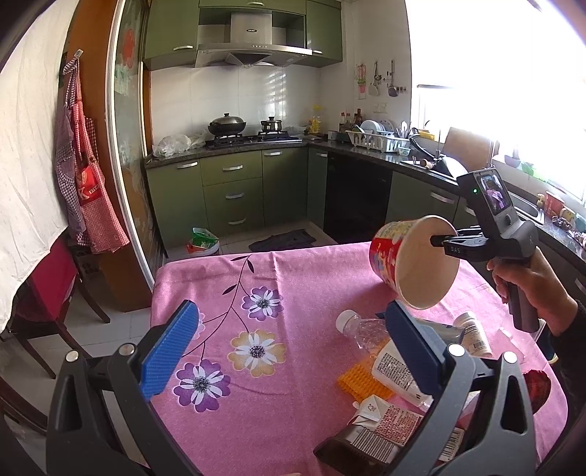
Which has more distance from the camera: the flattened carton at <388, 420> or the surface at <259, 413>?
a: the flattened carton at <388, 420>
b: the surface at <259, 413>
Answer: b
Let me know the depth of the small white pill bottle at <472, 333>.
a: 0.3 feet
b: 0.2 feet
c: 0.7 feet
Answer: c
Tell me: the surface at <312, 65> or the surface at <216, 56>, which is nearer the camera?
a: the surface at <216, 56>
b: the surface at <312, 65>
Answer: a
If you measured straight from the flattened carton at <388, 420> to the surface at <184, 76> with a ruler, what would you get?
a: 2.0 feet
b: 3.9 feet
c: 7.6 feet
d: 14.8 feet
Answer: c
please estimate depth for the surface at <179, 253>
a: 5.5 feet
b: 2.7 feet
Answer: a
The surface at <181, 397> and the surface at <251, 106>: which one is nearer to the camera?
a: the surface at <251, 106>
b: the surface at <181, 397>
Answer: b
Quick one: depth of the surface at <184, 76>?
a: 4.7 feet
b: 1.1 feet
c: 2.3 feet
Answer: a
